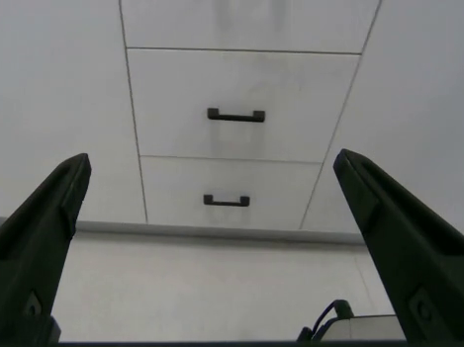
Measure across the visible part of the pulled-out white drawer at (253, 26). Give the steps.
Physical size ≈ 37.0 cm
Edge pixels: (125, 26), (369, 26)
Apparent size = 369 − 125 = 244 px
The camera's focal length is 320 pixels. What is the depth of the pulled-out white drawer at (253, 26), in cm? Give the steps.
Distance from the camera = focal length × physical size ÷ apparent size = 320 × 37.0 ÷ 244 = 48.5 cm
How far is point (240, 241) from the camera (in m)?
0.874
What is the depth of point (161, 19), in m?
0.485
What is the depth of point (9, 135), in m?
0.634
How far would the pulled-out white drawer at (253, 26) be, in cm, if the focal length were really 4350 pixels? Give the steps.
Distance from the camera = focal length × physical size ÷ apparent size = 4350 × 37.0 ÷ 244 = 659.6 cm
